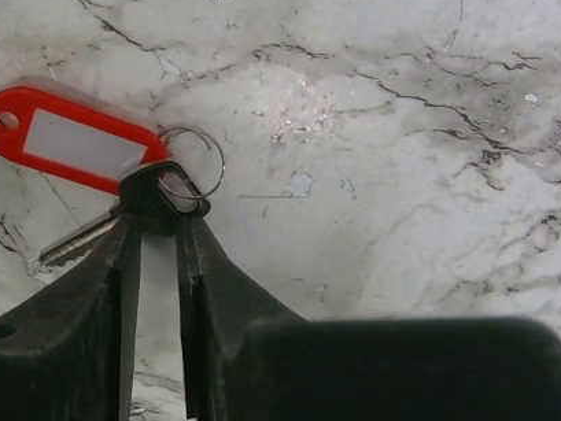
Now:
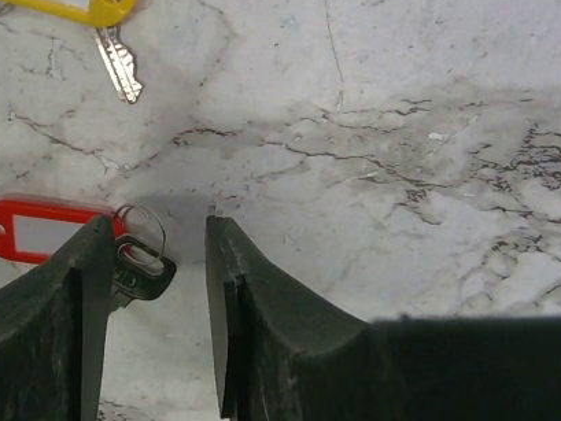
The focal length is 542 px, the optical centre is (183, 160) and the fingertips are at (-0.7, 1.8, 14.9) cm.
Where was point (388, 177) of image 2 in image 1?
[470, 134]
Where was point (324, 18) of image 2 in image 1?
out of view
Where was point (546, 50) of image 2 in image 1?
out of view
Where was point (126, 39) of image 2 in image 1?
out of view
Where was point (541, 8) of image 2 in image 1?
out of view
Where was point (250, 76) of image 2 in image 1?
out of view
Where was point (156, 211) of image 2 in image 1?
[211, 133]
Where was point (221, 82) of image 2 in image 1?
out of view
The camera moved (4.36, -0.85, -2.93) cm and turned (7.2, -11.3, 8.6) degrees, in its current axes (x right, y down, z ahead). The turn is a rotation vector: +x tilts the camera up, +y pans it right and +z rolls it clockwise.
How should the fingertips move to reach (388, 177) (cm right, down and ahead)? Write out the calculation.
Same point in image 1: (470, 134)
Lens distortion: small
Corrected for the turn = (470, 134) rotated by (-7.2, 11.3, -8.6) degrees = (620, 146)
Disparity in x = 620 - 388 = 232 px
Pixels from centre = 620 - 183 = 437 px
Depth = (focal length × move right - pixels from centre × move ahead) / disparity = (542 × 4.36 - 437 × (-2.93)) / 232 = (2363.12 - (-1280.41)) / 232 = 3643.53 / 232 = 15.7 cm
Right of the camera = (x - centre x) × depth / focal length = (388 - 183) × 15.7 / 542 = 5.9 cm
Down from the camera = (y - centre y) × depth / focal length = (177 - 160) × 15.7 / 542 = 0.5 cm
From the fingertips = (right, down, depth) - fingertips = (5.9, 0.5, 15.7) - (-0.7, 1.8, 14.9) = (6.6, -1.3, 0.8) cm
Between the fingers? no
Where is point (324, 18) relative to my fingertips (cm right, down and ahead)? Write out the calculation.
Same point in image 1: out of view, so can't triangulate
Estimated depth ≈ 14.3 cm
Right of the camera = (x - centre x) × depth / focal length = (324 - 183) × 14.3 / 542 = 3.7 cm
Down from the camera = (y - centre y) × depth / focal length = (18 - 160) × 14.3 / 542 = -3.7 cm
From the fingertips = (right, down, depth) - fingertips = (3.7, -3.7, 14.3) - (-0.7, 1.8, 14.9) = (4.4, -5.5, -0.6) cm
Between the fingers? no
